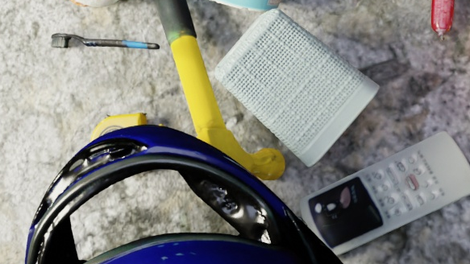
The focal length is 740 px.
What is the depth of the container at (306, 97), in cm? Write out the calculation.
Edges: (239, 38), (347, 128)
True span ≈ 12.2 cm
Span in the image = √((347 - 239)² + (128 - 38)²) = 141 px
Depth = focal length × true span / span in the image = 740 × 12.2 / 141 = 64.0 cm
